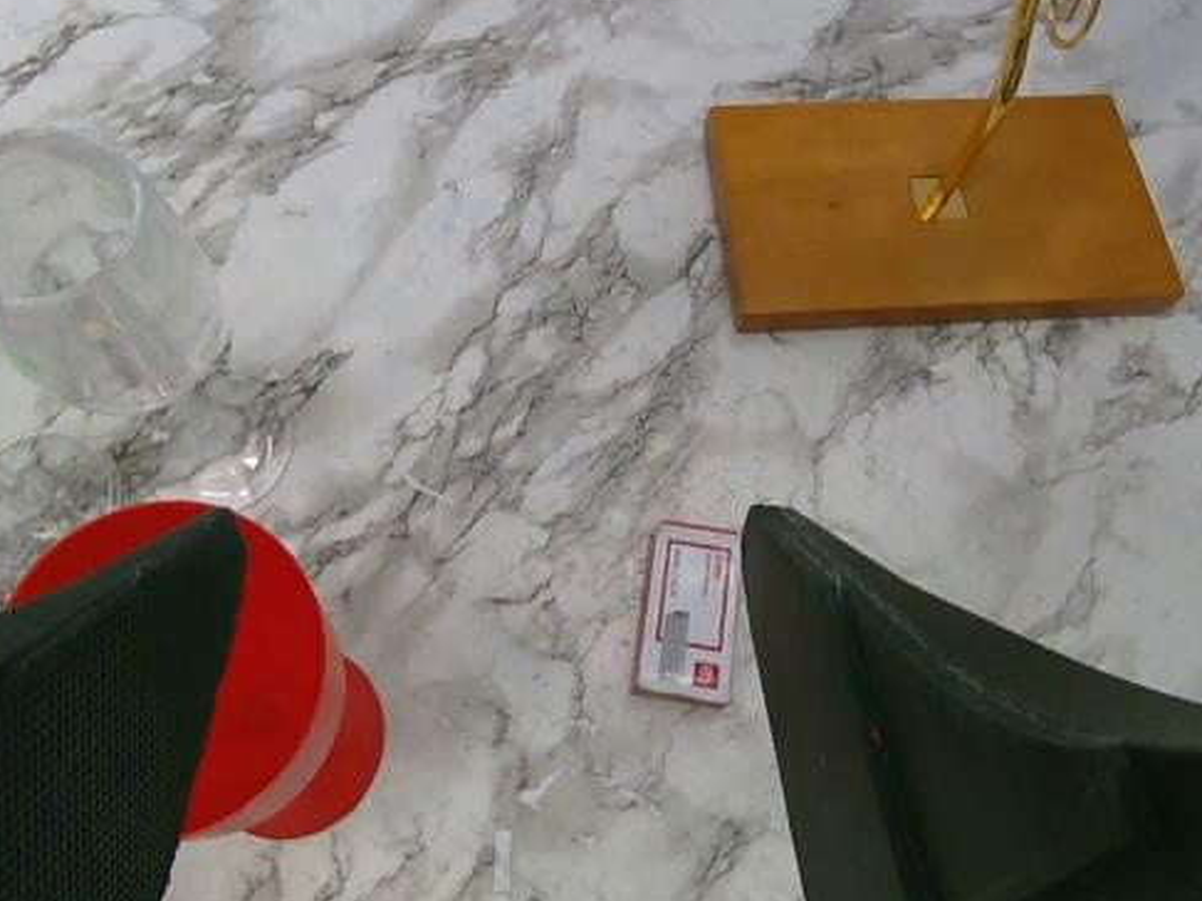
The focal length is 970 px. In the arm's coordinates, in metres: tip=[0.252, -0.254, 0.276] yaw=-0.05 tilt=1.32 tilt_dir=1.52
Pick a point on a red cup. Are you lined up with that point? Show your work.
Red cup: pixel (293, 756)
Spot straight below the gripper: (513, 739)
Offset right in the picture: about -0.049 m
Offset up in the picture: about -0.023 m
Picture right, in the arm's axes = (cos(yaw), sin(yaw)) = (cos(-0.05), sin(-0.05)) = (0.999, -0.050)
Picture up, in the arm's axes = (-sin(yaw), cos(yaw)) = (0.050, 0.999)
Move = offset right * picture right + offset up * picture up = -0.049 * (0.999, -0.050) + (-0.023) * (0.050, 0.999) = (-0.050, -0.021) m
Target = tip + move = (0.252, -0.254) + (-0.050, -0.021) = (0.202, -0.275) m
Distance to move = sqrt((-0.050)^2 + (-0.021)^2) = 0.054 m
Lined up (within 0.02 m)? 0.054 >= 0.02, so no
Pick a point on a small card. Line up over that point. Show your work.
Small card: pixel (693, 563)
Spot straight below the gripper: (513, 739)
Offset right in the picture: about 0.075 m
Offset up in the picture: about 0.067 m
Picture right, in the arm's axes = (cos(yaw), sin(yaw)) = (cos(-0.05), sin(-0.05)) = (0.999, -0.050)
Picture up, in the arm's axes = (-sin(yaw), cos(yaw)) = (0.050, 0.999)
Move = offset right * picture right + offset up * picture up = 0.075 * (0.999, -0.050) + 0.067 * (0.050, 0.999) = (0.078, 0.063) m
Target = tip + move = (0.252, -0.254) + (0.078, 0.063) = (0.330, -0.191) m
Distance to move = sqrt(0.078^2 + 0.063^2) = 0.100 m
Lined up before moving (within 0.02 m)? 0.100 >= 0.02, so no
